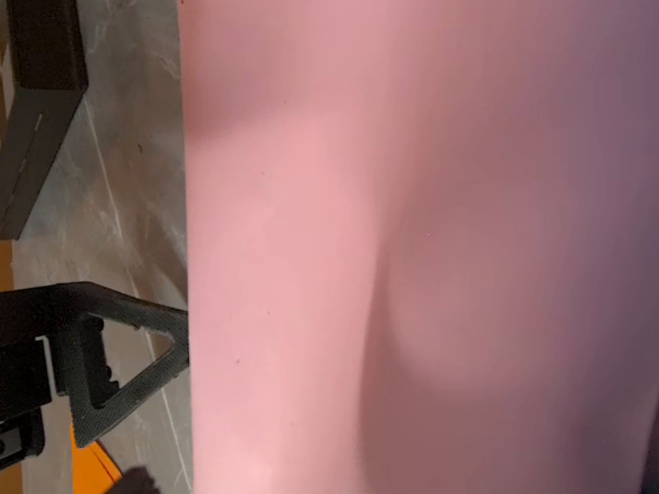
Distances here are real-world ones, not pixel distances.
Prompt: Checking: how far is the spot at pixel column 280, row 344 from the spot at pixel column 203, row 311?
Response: 6.4 cm.

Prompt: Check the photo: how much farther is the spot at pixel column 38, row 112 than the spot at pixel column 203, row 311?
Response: 13.1 cm.

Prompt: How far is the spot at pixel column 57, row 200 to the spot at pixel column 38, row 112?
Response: 9.3 cm.

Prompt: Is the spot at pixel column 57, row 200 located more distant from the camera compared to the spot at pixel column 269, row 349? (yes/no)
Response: Yes.

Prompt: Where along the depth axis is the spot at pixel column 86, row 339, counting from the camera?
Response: 25.4 cm.

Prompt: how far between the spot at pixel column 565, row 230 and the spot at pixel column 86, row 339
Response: 22.1 cm.

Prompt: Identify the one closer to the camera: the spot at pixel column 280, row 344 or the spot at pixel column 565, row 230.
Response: The spot at pixel column 565, row 230.

